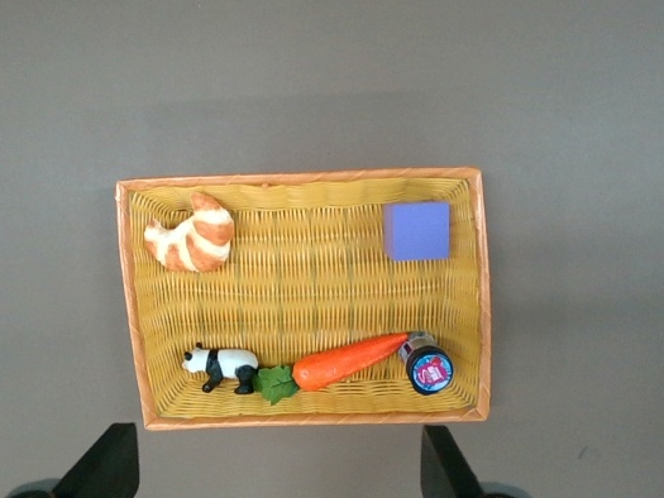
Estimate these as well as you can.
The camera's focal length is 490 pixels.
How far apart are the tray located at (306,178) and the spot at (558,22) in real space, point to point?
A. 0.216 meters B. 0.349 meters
B.
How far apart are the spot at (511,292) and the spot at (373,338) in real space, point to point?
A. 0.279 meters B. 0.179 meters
B.
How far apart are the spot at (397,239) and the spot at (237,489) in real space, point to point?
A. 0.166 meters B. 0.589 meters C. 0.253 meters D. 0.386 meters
D.
